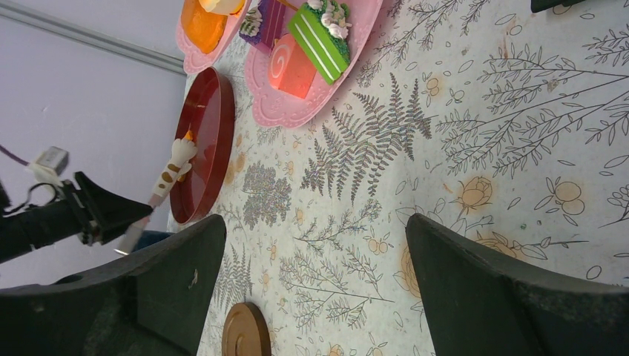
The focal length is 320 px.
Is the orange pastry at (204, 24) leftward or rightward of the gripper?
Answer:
Should be left.
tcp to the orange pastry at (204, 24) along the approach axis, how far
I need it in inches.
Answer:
The orange pastry at (204, 24) is 8.4 inches ahead.
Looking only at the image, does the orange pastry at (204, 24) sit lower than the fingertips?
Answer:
No.
